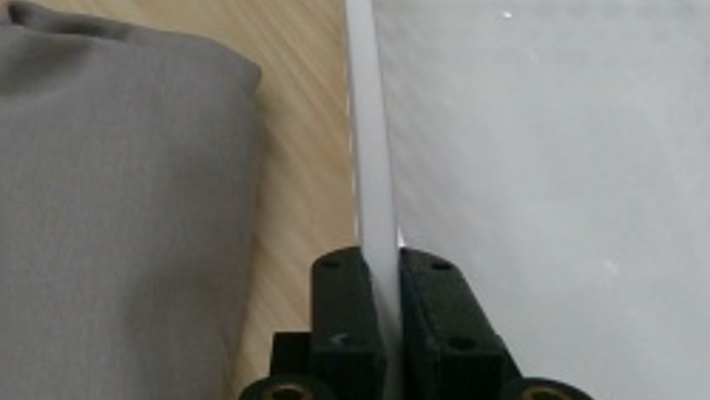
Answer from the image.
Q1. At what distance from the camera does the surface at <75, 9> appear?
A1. Roughly 0.242 metres from the viewpoint.

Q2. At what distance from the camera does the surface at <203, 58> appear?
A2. Roughly 0.188 metres from the viewpoint.

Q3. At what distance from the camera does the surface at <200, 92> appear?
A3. Roughly 0.178 metres from the viewpoint.

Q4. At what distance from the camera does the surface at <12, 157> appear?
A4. Roughly 0.154 metres from the viewpoint.

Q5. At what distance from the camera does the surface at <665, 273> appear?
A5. Roughly 0.197 metres from the viewpoint.

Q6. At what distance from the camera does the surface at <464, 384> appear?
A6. Roughly 0.071 metres from the viewpoint.

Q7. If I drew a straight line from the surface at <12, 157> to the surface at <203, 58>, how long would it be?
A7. 0.063 metres

